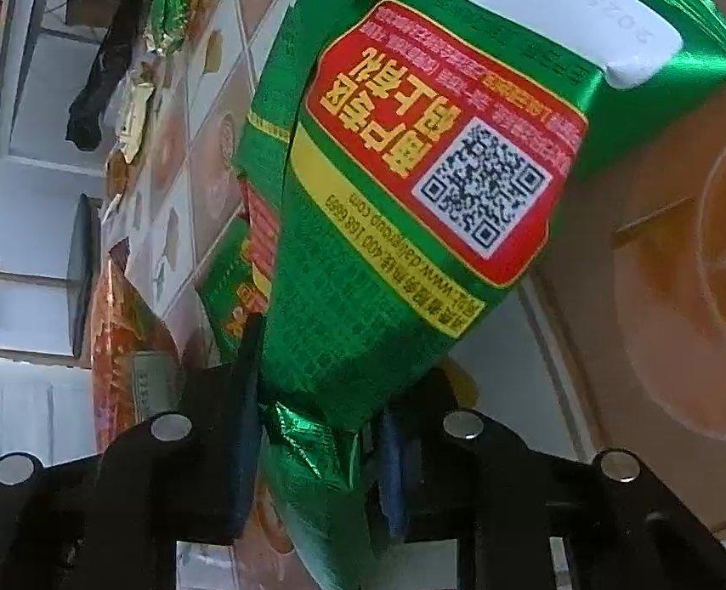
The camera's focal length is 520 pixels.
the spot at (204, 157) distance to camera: 12.7 inches
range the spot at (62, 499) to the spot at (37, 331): 69.1 inches
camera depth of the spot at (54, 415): 69.1 inches
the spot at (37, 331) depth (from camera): 58.9 inches
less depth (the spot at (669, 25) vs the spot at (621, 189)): the spot at (669, 25)
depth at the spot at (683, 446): 3.4 inches
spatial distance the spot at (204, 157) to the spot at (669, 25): 11.9 inches
